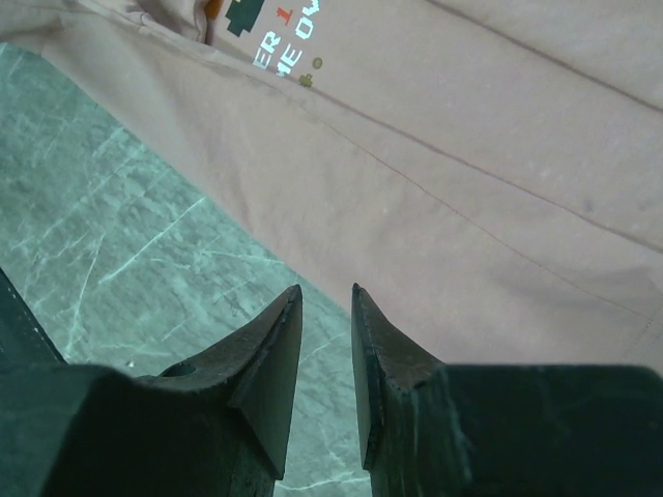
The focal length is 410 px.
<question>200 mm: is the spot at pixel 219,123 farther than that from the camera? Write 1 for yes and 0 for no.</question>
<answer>1</answer>
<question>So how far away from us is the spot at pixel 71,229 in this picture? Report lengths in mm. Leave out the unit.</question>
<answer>397</answer>
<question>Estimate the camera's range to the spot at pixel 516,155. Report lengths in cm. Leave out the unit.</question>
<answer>22</answer>
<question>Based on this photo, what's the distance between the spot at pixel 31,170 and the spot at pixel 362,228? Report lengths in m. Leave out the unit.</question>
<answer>0.38</answer>
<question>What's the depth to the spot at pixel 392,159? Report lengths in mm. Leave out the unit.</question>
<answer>250</answer>
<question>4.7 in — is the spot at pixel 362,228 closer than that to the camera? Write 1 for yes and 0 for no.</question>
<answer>0</answer>
